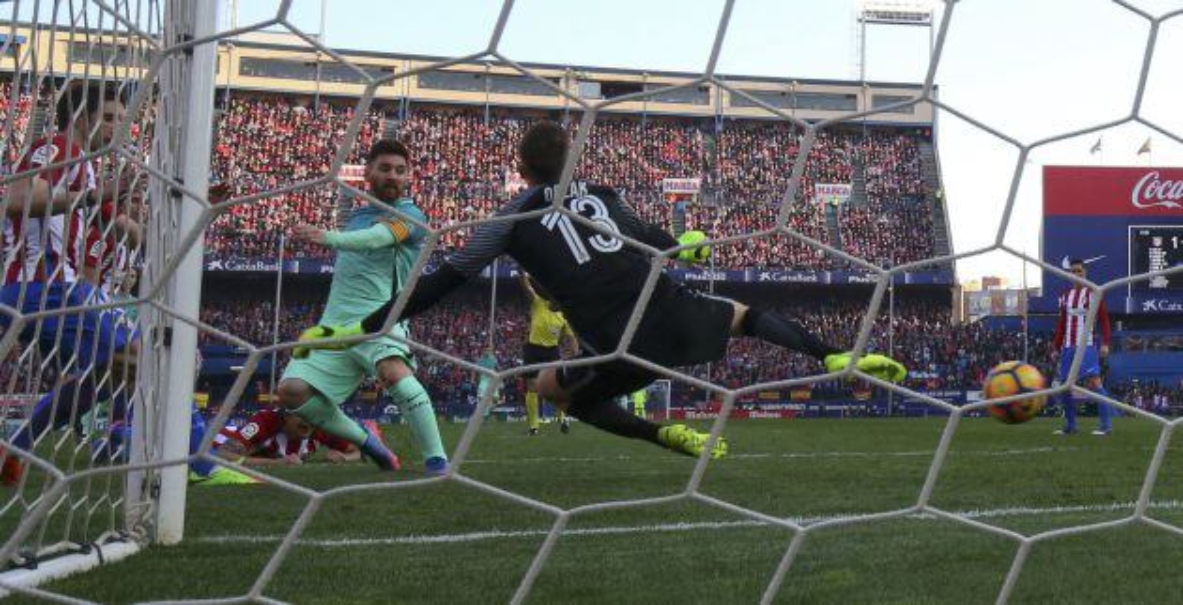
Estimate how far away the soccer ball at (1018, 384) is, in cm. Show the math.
Opposite edges: (982, 385), (1047, 385)
Physical size ≈ 19.7 cm
Size in the image = 1047 - 982 = 65 px
Focal length ≈ 1070 px
Depth = focal length · physical size / size in the image = 1070 · 19.7 / 65 = 324.3 cm
